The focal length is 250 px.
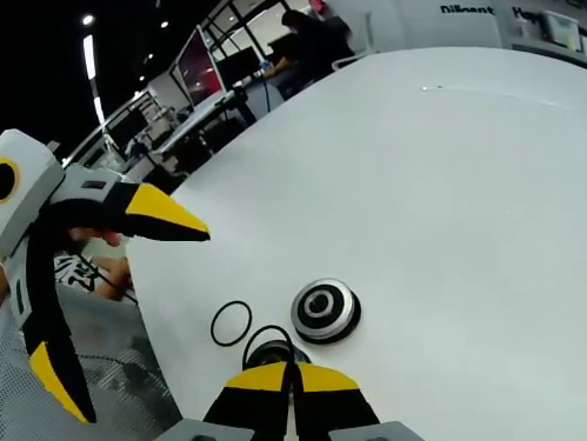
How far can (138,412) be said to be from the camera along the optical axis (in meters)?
0.14

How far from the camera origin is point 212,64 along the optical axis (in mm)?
551

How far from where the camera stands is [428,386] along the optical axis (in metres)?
0.10

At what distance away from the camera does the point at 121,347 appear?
0.648 feet

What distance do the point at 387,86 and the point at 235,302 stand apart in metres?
0.51

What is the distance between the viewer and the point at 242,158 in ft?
1.57

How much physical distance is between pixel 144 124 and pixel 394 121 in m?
3.53

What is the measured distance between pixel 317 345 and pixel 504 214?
0.17 m

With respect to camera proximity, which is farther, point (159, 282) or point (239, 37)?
point (239, 37)

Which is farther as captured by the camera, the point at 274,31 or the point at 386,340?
the point at 274,31

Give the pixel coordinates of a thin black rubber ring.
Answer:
[231, 322]

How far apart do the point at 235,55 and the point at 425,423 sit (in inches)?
114.20

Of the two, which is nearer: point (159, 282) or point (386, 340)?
point (386, 340)

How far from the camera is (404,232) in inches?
7.05

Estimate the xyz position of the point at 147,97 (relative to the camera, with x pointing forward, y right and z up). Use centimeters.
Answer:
(429.0, -315.6, 278.3)

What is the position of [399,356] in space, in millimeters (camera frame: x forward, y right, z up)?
(116, 61, -76)

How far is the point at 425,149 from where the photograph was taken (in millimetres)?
242

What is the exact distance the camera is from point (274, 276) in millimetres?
207
